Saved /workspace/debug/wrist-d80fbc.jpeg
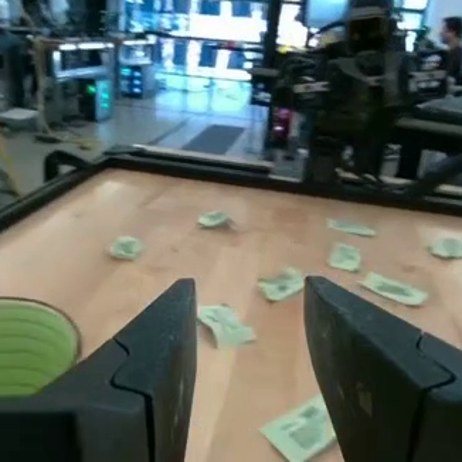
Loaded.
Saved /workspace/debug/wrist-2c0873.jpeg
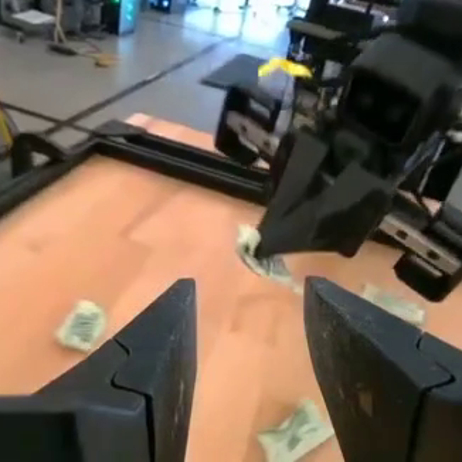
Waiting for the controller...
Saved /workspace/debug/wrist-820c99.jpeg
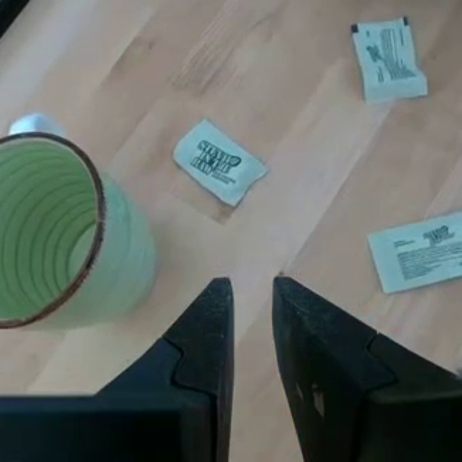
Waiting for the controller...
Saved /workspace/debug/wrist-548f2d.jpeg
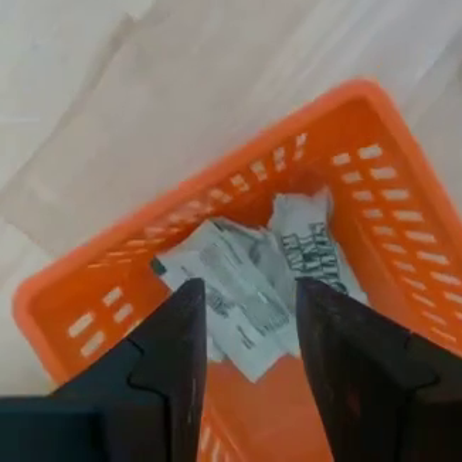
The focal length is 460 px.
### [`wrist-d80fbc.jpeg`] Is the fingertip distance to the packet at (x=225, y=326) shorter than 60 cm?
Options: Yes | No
Yes

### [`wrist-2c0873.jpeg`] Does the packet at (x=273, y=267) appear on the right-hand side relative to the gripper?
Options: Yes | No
Yes

